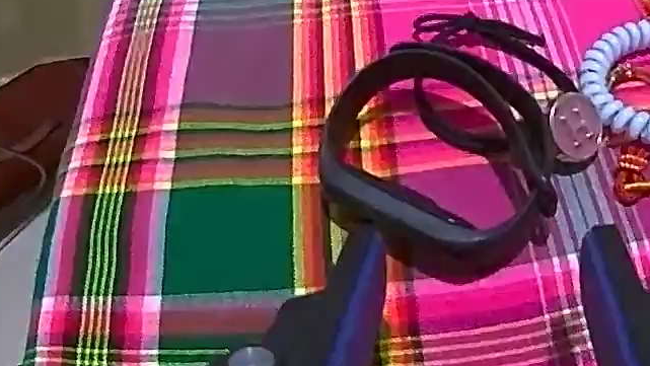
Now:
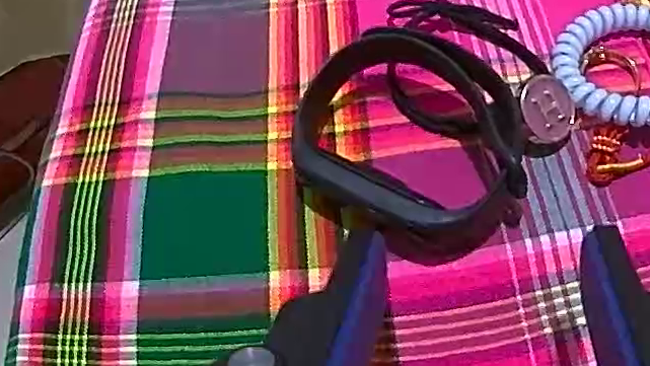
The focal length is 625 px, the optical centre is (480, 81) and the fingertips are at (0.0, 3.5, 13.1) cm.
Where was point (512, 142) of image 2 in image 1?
[542, 161]
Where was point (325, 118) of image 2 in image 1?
[351, 132]
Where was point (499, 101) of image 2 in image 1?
[528, 119]
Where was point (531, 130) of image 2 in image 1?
[559, 148]
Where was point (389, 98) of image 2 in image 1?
[416, 114]
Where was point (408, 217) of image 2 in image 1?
[437, 235]
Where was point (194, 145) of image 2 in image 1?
[217, 158]
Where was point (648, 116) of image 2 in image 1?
out of view
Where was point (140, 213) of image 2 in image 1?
[162, 226]
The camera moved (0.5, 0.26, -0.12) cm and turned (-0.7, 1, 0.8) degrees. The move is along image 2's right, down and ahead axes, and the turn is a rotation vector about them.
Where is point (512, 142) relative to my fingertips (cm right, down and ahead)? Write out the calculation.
In image 1: (542, 161)
Lens distortion: small
Corrected for the turn = (542, 161) rotated by (0.7, -1, -0.8) degrees = (532, 152)
Disparity in x = 532 - 512 = 20 px
Pixels from centre = 532 - 480 = 52 px
Depth = (focal length × move right - pixels from centre × move ahead) / disparity = (625 × 0.5 - 52 × (-0.12)) / 20 = (312.5 - (-6.24)) / 20 = 318.74 / 20 = 15.9 cm
Right of the camera = (x - centre x) × depth / focal length = (512 - 480) × 15.9 / 625 = 0.8 cm
Down from the camera = (y - centre y) × depth / focal length = (142 - 81) × 15.9 / 625 = 1.6 cm
From the fingertips = (right, down, depth) - fingertips = (0.8, 1.6, 15.9) - (0.0, 3.5, 13.1) = (0.8, -1.9, 2.8) cm
Between the fingers? no
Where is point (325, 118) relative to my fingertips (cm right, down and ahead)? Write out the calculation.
In image 1: (351, 132)
Lens distortion: too large to triangulate
Estimated depth ≈ 18.1 cm
Right of the camera = (x - centre x) × depth / focal length = (325 - 480) × 18.1 / 625 = -4.5 cm
Down from the camera = (y - centre y) × depth / focal length = (118 - 81) × 18.1 / 625 = 1.1 cm
From the fingertips = (right, down, depth) - fingertips = (-4.5, 1.1, 18.1) - (0.0, 3.5, 13.1) = (-4.5, -2.4, 5.0) cm
Between the fingers? no
